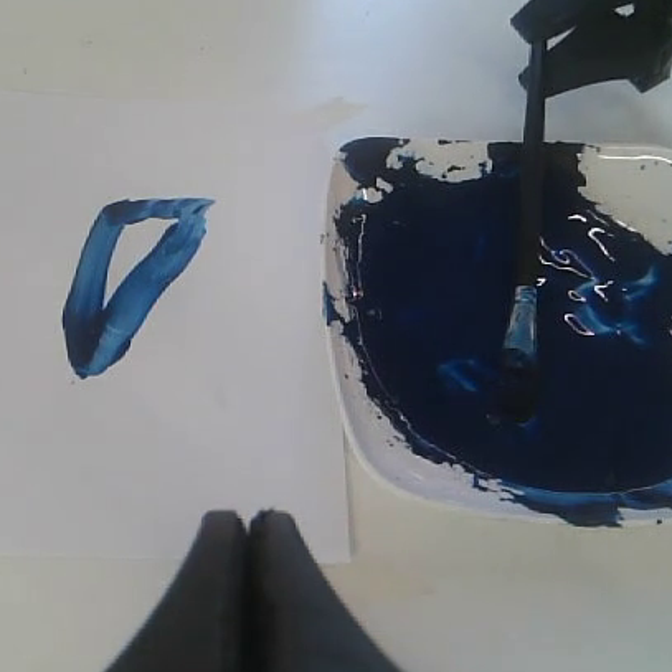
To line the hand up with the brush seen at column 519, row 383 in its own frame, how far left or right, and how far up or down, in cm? To line the gripper up with the brush seen at column 519, row 383 in its own frame, it should move 14.0 centimeters right and 8.4 centimeters down.
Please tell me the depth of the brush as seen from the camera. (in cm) Relative to the camera, the brush sits at a depth of 40.6 centimeters.
